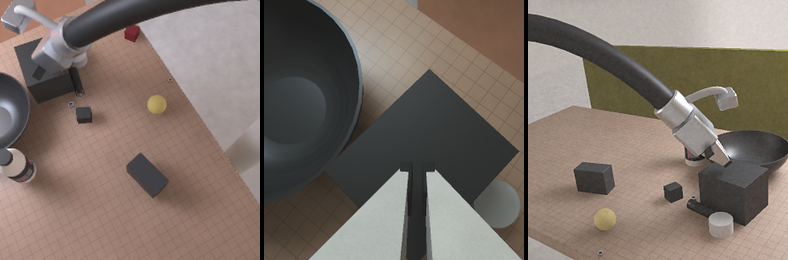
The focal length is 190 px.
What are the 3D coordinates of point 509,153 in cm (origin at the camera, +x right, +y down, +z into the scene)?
(8.1, 1.7, 12.5)

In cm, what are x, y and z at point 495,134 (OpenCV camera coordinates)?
(7.2, 0.4, 12.9)

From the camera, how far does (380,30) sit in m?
0.255

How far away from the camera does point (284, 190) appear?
0.593ft

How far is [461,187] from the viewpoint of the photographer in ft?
0.410

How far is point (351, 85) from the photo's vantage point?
21.5 centimetres

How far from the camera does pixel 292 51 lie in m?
0.246

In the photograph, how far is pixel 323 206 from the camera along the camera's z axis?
219 millimetres

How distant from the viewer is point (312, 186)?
225mm

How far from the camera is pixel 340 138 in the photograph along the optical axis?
0.207 meters

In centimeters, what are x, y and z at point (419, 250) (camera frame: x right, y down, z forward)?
(1.7, 7.9, 12.1)

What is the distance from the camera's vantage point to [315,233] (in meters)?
0.214
